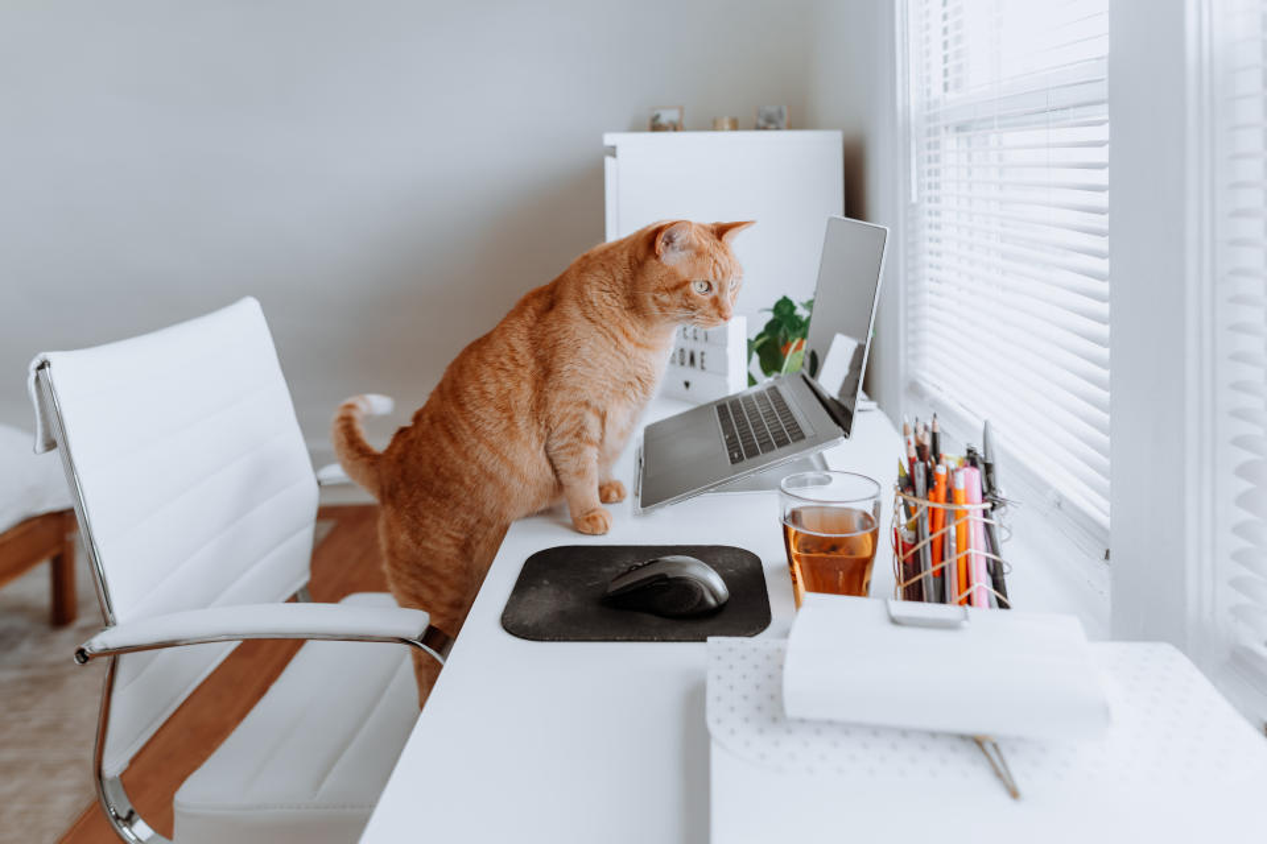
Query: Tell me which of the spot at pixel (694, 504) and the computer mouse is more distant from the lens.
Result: I think the spot at pixel (694, 504).
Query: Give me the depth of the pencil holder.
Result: 106.4 centimeters from the camera.
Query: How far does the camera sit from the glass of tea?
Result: It's roughly 117.6 centimeters from the lens.
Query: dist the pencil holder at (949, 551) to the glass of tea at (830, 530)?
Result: Roughly 13.3 centimeters.
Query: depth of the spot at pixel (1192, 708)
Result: Roughly 93.2 centimeters from the viewpoint.
